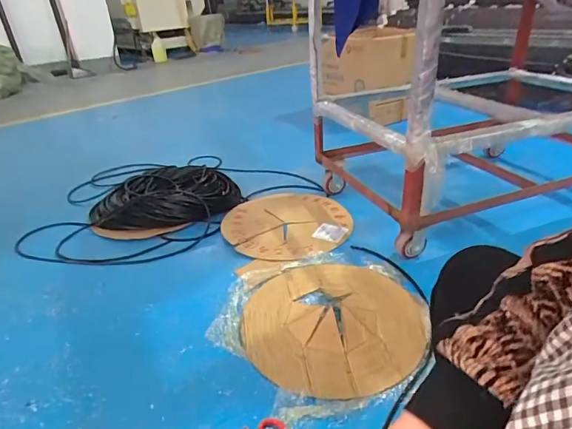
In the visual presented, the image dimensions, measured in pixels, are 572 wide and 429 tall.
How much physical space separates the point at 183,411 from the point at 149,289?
458 millimetres

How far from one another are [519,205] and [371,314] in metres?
0.799

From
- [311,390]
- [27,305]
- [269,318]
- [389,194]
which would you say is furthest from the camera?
[389,194]

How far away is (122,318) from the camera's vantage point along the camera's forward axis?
1128 millimetres

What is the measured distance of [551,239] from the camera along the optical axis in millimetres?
319

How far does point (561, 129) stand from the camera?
3.921ft

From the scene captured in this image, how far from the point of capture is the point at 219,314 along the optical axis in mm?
1104

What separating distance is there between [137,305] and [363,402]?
0.679 meters

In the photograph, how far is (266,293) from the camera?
3.811 ft

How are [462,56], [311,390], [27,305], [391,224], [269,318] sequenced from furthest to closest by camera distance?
[462,56], [391,224], [27,305], [269,318], [311,390]

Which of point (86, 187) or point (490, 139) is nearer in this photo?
point (490, 139)

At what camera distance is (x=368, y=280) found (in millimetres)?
1182

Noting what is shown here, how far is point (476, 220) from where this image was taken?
4.755ft

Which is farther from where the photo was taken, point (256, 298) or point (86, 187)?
point (86, 187)

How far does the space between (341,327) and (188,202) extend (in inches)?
30.26

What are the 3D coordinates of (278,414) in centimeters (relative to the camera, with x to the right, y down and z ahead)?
(-1.5, 40.8, 83.6)

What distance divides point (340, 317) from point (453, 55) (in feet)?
7.128

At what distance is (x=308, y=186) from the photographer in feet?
5.771

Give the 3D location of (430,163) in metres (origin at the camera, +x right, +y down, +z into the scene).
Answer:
(0.366, -0.130, 1.035)

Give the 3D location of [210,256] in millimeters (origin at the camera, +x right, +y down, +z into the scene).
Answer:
(-246, 136, 1341)

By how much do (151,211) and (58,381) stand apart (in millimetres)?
669

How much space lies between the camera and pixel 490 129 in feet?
3.638

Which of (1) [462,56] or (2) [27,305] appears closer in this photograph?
(2) [27,305]
